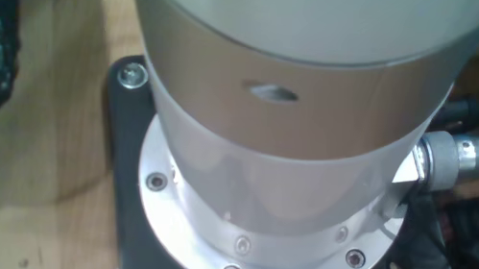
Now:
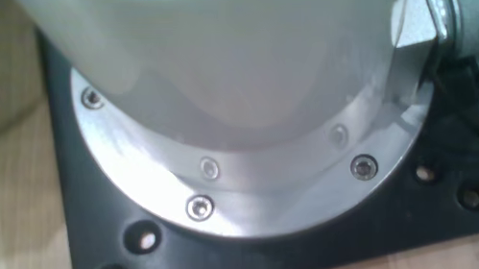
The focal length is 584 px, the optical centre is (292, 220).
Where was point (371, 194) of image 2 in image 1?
out of view
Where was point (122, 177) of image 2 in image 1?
[173, 245]
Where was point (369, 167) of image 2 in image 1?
[358, 259]
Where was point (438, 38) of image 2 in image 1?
[418, 179]
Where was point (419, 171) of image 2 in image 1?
[392, 266]
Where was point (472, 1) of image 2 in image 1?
[442, 157]
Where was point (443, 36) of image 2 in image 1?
[422, 178]
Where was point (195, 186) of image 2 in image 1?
[228, 258]
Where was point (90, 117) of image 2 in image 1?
[152, 196]
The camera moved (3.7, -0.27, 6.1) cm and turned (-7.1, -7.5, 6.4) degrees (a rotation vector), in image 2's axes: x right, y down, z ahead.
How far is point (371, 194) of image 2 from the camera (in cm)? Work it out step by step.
Same point in image 1: out of view, so can't triangulate
Depth by eye ≈ 18.7 cm
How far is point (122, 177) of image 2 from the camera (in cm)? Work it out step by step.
Same point in image 1: (173, 245)
Lens distortion: small
Corrected for the turn = (173, 245) rotated by (7.1, 7.5, -6.4) degrees = (250, 181)
Disparity in x = 250 - 122 = 128 px
Pixels from centre = 250 - 292 = -42 px
Depth = (focal length * move right - pixels from centre * move ahead) / disparity = (584 * 3.7 - (-42) * 6.1) / 128 = (2160.8 - (-256.2)) / 128 = 2417 / 128 = 18.9 cm
